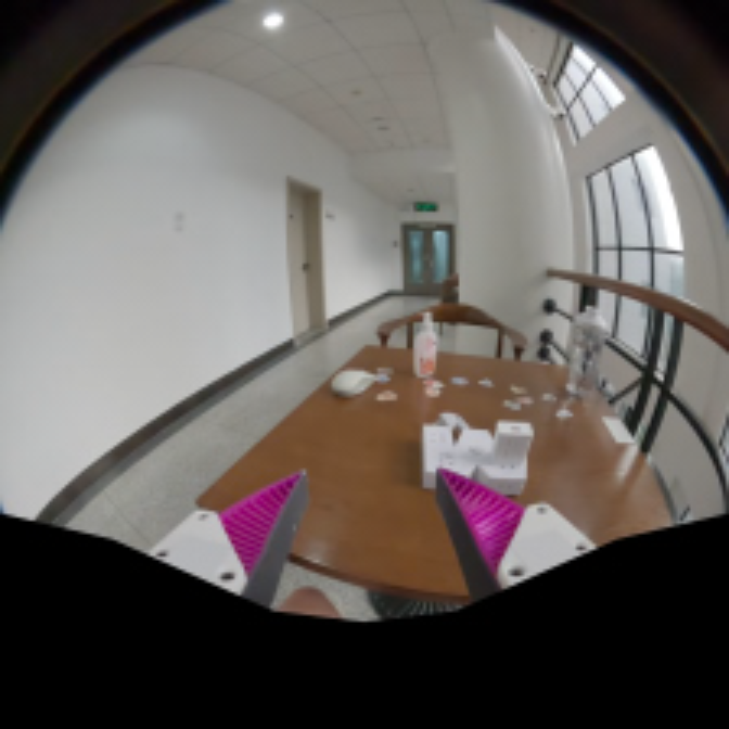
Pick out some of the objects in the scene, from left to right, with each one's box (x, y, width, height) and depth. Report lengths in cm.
white computer mouse: [332, 371, 42, 26]; 58.2 cm
wooden chair: [378, 303, 149, 58]; 128.5 cm
pink lotion bottle: [413, 312, 23, 66]; 64.0 cm
white box: [420, 426, 32, 62]; 38.3 cm
white box: [472, 459, 55, 36]; 30.0 cm
white box: [491, 420, 43, 45]; 30.7 cm
clear plastic bottle: [566, 306, 43, 91]; 45.9 cm

